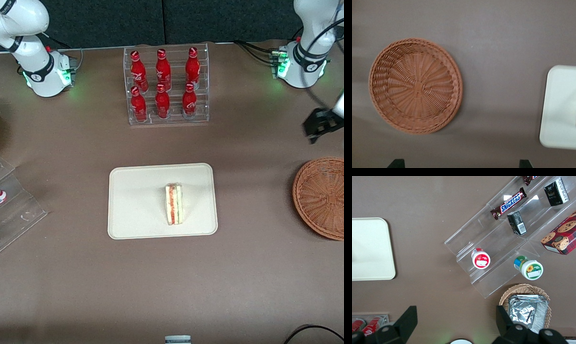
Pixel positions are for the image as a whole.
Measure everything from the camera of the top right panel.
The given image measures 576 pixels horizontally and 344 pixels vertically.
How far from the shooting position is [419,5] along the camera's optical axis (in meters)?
0.64

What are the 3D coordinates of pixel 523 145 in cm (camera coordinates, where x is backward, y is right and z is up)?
(-63.0, 20.2, -20.7)

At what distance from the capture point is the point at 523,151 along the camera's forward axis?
0.63 metres

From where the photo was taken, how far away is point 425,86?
640 mm

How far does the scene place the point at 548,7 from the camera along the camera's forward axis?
58.8cm

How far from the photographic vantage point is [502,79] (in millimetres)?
622

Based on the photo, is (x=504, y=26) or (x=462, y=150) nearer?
(x=504, y=26)

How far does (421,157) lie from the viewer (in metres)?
0.68

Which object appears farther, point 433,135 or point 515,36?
point 433,135

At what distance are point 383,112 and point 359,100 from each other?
127 mm

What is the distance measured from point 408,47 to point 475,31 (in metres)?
0.21

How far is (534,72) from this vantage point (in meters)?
0.61

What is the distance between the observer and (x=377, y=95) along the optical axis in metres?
0.63

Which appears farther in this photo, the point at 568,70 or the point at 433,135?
the point at 433,135

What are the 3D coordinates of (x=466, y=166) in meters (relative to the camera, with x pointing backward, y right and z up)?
(-0.661, 0.009, -0.288)

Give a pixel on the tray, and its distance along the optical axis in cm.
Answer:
[567, 123], 60.4 cm

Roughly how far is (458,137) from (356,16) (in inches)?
20.14

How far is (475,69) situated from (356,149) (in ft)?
1.69
